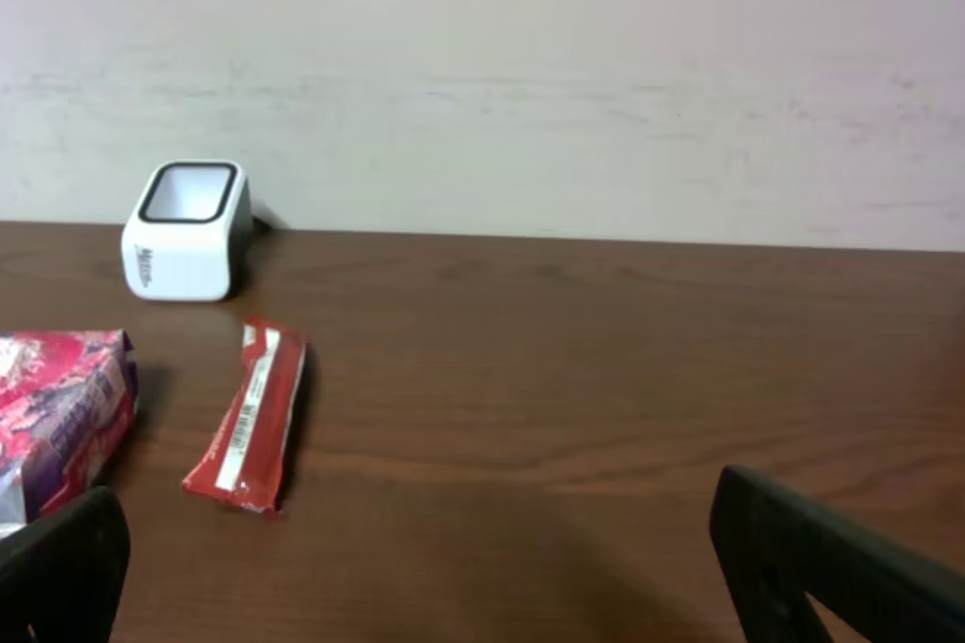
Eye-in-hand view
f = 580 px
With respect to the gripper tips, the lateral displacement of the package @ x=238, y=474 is 8.5 cm to the left.
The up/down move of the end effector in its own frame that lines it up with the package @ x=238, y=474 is 12.0 cm down.
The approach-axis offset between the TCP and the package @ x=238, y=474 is 15.9 cm.
